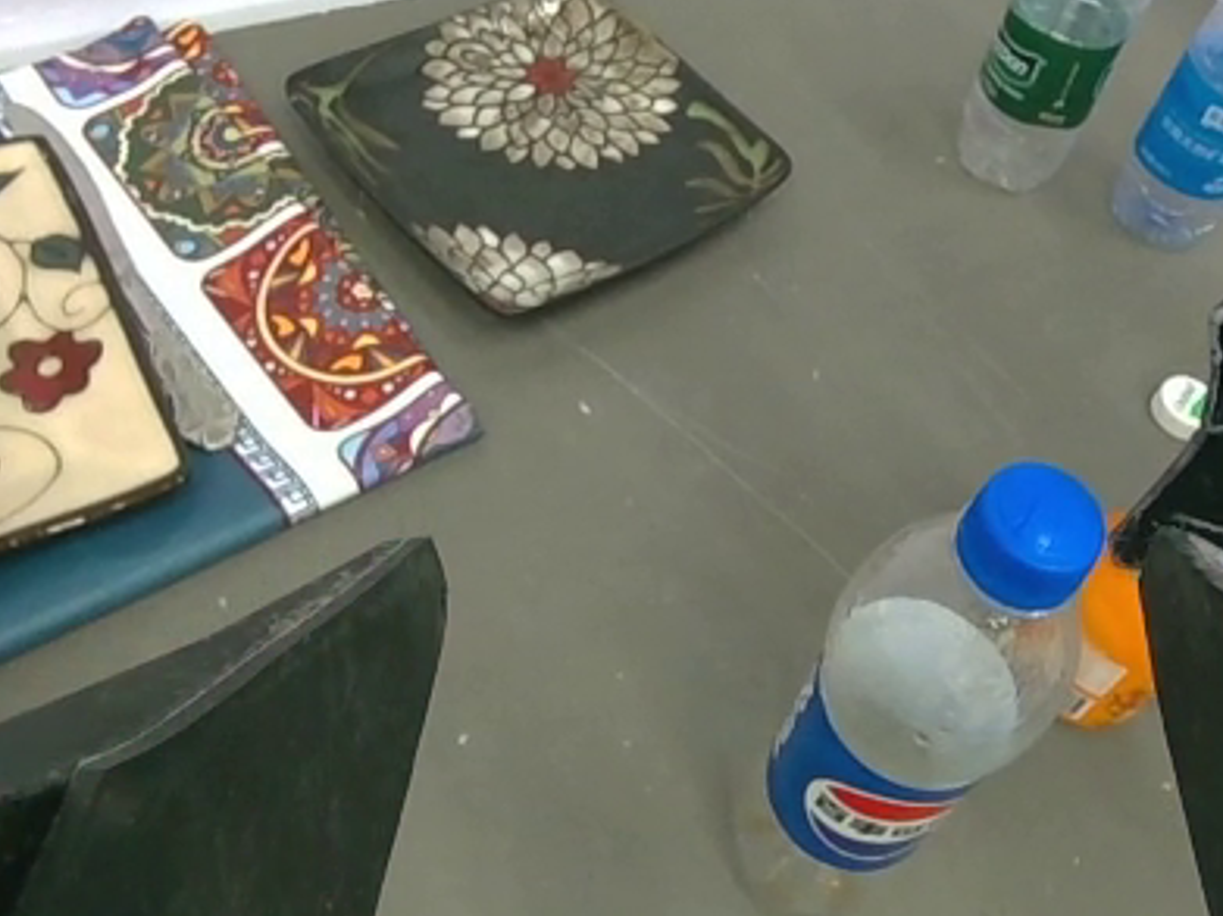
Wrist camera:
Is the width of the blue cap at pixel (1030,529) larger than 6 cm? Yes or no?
no

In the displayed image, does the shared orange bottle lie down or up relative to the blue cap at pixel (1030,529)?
down

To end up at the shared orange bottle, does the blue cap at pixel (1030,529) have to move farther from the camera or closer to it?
farther

